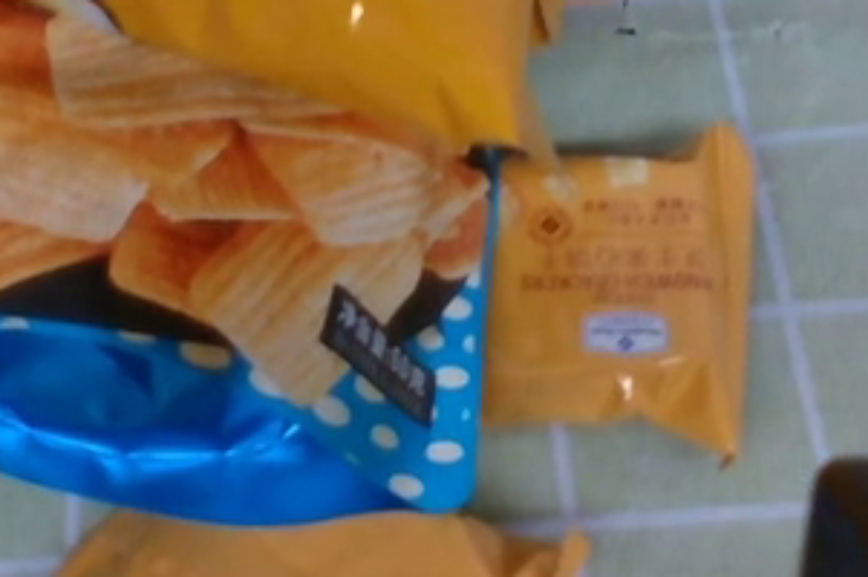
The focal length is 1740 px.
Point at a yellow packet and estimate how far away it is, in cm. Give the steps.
Location: (621, 295)
Edges: (611, 419), (631, 157)
Size in the image = √((631 - 611)² + (419 - 157)²) = 263 px
Actual size ≈ 5.0 cm
Distance = focal length · actual size / size in the image = 1740 · 5.0 / 263 = 33.1 cm
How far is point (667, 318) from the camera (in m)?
0.318
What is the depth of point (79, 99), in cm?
30.4
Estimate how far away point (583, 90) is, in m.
0.377
